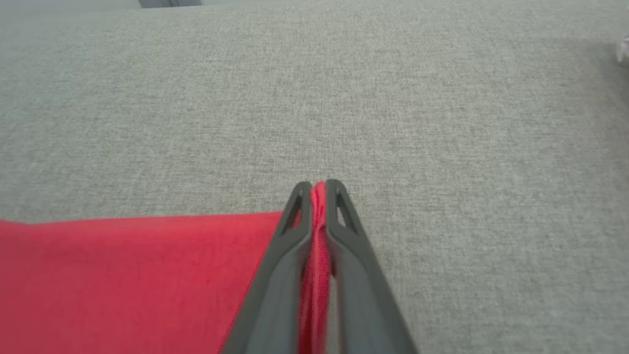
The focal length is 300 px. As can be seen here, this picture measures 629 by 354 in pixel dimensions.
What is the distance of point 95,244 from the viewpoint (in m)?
0.11

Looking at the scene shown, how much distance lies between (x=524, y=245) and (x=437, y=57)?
10.8 centimetres

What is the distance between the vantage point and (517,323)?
0.325 feet

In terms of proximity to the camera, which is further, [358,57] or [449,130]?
[358,57]

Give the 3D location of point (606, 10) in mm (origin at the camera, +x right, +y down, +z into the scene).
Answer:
(198, -112, 192)

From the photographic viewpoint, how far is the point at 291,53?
173mm

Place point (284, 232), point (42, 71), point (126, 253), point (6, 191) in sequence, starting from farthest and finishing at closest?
point (42, 71)
point (6, 191)
point (126, 253)
point (284, 232)

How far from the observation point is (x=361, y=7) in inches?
7.89

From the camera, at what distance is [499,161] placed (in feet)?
0.43

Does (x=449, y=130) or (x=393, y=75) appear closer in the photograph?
(x=449, y=130)

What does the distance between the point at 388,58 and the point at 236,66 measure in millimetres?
87

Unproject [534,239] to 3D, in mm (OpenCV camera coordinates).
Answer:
(81, 23, 112)

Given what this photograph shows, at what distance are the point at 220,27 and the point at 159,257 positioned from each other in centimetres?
15.5

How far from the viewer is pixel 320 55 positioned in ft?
0.56

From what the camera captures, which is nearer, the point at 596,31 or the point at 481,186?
the point at 481,186

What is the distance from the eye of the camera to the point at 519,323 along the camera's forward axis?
0.10m

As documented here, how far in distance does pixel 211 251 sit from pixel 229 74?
103 mm

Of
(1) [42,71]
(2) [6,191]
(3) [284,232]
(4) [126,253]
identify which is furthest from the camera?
(1) [42,71]

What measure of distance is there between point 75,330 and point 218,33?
0.566ft

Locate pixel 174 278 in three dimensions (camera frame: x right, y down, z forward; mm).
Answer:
(-48, 35, 103)

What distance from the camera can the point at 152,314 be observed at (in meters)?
0.10

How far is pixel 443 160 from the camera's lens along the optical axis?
0.13 m

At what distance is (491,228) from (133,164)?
0.498ft
